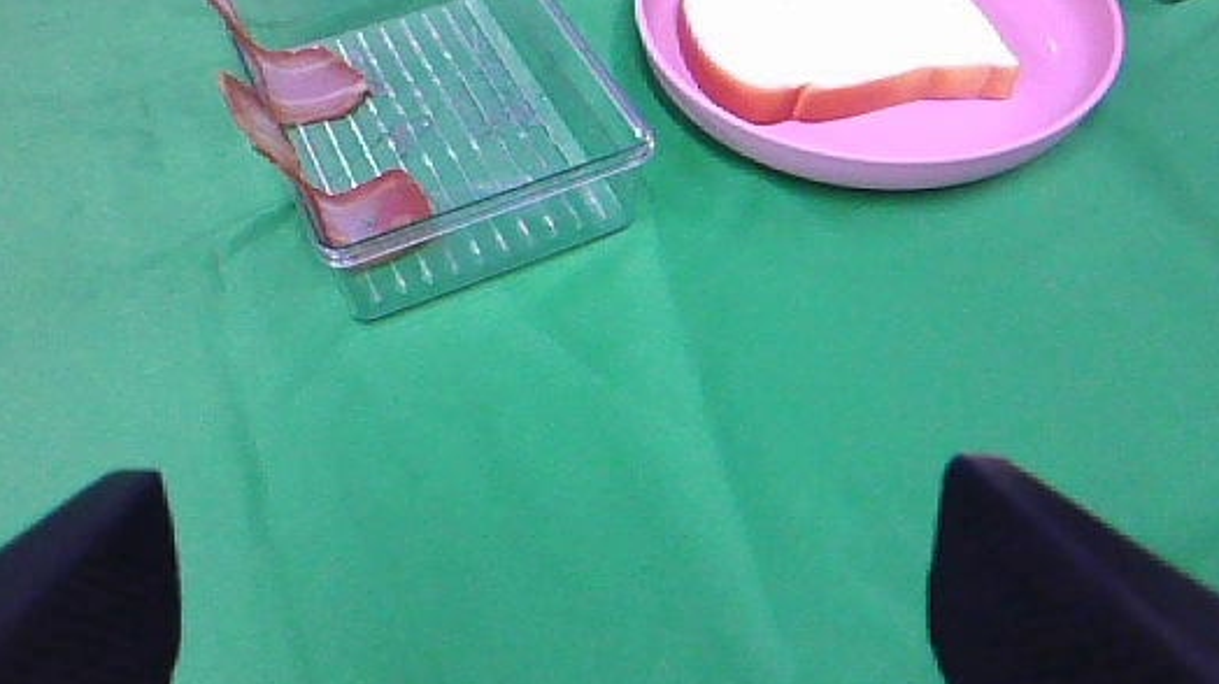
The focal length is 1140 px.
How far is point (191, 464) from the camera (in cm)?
40.6
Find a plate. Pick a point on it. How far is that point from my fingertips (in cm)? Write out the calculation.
Where the fingertips would meet: pixel (548, 543), depth ≈ 12.1 cm
Plate: pixel (1052, 3), depth ≈ 53.2 cm
Ahead = object depth − fingertip depth = 53.2 − 12.1 = 41.1 cm
Right of the fingertips ≈ 23.2 cm
Down from the fingertips ≈ -14.2 cm
Straight-line distance = √(ahead² + right² + down²) = √(41.1² + 23.2² + (-14.2)²) = 49.3 cm
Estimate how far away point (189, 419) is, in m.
0.417
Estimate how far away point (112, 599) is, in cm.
10.4
